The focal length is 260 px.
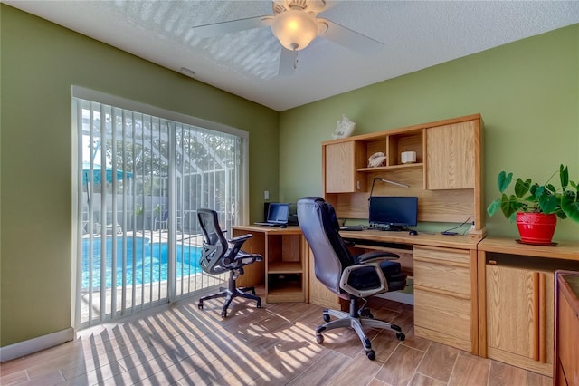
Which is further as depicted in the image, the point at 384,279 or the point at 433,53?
the point at 433,53

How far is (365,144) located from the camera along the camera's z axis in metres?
3.14

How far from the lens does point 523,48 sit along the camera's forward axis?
89.4 inches

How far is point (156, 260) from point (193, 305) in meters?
0.64

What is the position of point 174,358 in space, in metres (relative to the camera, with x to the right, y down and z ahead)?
(-0.84, 1.20, 1.87)

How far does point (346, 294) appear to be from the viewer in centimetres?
201

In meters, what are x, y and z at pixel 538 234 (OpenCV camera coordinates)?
(1.77, 0.29, 1.83)

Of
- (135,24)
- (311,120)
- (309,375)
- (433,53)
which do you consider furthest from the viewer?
(311,120)

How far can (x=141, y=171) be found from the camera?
259 cm

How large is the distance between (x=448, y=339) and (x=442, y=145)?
1638 millimetres

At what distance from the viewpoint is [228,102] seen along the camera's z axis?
135 inches

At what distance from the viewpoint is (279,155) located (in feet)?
13.6

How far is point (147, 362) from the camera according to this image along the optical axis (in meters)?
1.81

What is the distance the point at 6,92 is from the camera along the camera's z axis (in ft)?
6.14

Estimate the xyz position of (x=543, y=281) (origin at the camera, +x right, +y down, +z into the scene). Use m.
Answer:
(1.67, 0.58, 1.70)

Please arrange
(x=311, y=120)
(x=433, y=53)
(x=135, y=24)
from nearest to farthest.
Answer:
(x=135, y=24), (x=433, y=53), (x=311, y=120)

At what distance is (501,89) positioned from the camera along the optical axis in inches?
93.5

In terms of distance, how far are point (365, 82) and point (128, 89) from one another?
2.56 meters

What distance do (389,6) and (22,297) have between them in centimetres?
344

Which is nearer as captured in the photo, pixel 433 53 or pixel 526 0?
pixel 526 0

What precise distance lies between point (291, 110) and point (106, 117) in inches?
96.6

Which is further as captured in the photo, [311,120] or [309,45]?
[311,120]

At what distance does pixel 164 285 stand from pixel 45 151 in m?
1.64
